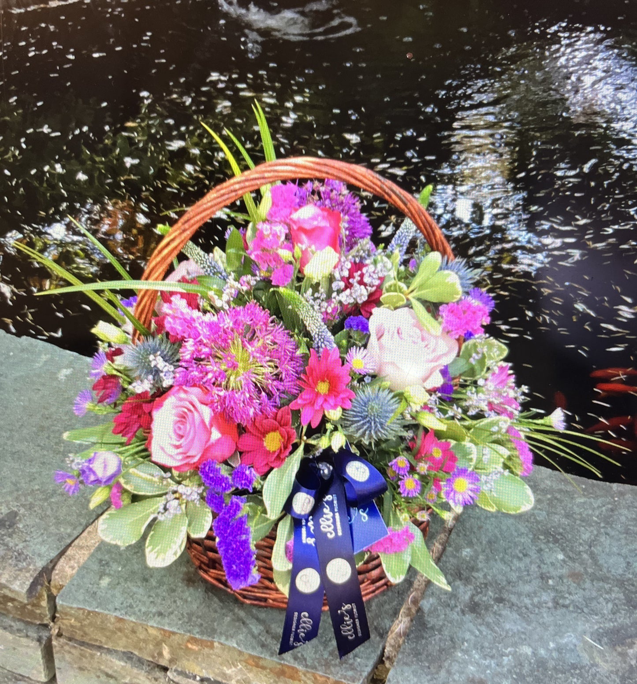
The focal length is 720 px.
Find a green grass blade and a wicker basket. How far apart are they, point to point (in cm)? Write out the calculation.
Green grass blade: pixel (68, 278), depth ~ 54.1 cm
Wicker basket: pixel (148, 304), depth ~ 57.4 cm
Gap in the image plane ~ 5.5 cm
Depth gap = 57.4 - 54.1 = 3.3 cm
Distance = sqrt(gap in the image plane**2 + depth gap**2) = sqrt(5.5**2 + 3.3**2) = 6.4 cm
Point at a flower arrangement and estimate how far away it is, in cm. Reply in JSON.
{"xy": [305, 400], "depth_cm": 51.5}
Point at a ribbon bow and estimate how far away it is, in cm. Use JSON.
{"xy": [330, 546], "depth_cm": 54.6}
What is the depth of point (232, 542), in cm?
54.0
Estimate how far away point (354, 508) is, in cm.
55.3
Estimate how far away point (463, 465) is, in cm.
55.9
